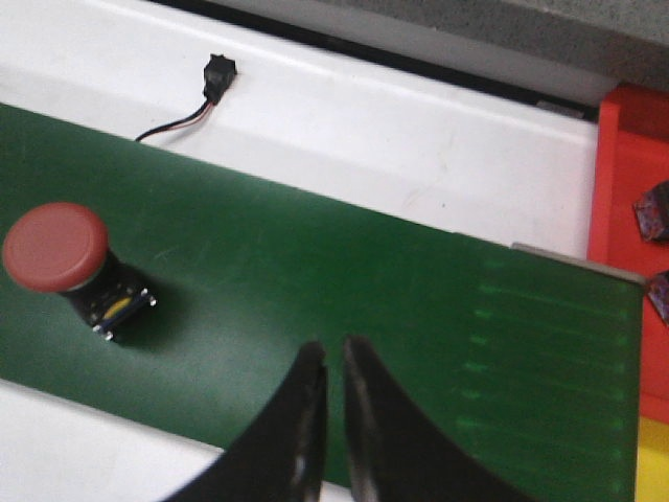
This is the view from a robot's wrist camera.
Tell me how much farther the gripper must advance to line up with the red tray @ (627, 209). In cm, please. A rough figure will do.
26 cm
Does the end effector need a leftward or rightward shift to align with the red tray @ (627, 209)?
Right
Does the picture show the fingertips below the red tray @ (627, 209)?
Yes
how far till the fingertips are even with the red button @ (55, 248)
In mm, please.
96 mm
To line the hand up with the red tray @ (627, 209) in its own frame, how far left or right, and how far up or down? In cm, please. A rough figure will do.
22 cm to the right, 4 cm down
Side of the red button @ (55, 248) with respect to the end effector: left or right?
Left
